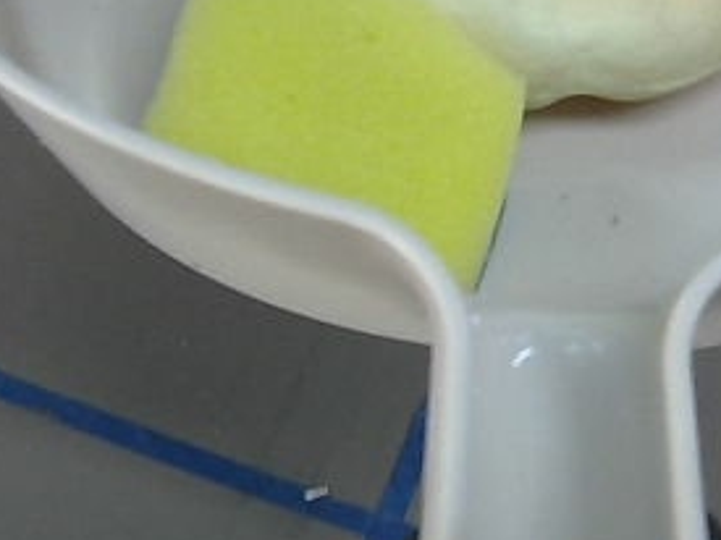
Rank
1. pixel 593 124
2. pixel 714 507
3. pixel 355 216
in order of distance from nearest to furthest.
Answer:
pixel 355 216 → pixel 593 124 → pixel 714 507

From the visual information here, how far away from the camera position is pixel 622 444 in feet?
0.447

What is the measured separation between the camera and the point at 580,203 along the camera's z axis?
8.08 inches

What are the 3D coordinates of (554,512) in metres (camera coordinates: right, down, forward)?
(0.022, 0.027, 0.136)

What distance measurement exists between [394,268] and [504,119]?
2.26 inches

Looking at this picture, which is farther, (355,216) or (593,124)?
(593,124)

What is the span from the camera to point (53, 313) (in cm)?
46.4

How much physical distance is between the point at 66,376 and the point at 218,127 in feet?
0.922

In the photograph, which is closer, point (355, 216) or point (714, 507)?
point (355, 216)

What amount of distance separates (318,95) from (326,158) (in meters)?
0.010

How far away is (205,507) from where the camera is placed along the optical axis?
16.67 inches

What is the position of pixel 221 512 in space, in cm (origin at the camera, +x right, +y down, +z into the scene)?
(-4.7, 8.3, 42.2)

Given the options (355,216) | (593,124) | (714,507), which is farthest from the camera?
(714,507)

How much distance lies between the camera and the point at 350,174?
0.188 metres

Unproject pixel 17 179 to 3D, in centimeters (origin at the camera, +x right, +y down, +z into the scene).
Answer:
(-13.4, -3.5, 49.5)

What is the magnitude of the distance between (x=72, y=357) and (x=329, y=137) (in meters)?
0.287

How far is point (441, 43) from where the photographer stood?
0.644 feet

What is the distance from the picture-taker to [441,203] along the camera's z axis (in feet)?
0.625

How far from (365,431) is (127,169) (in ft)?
0.971

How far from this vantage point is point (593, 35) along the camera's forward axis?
0.196 m

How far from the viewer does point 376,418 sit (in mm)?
441
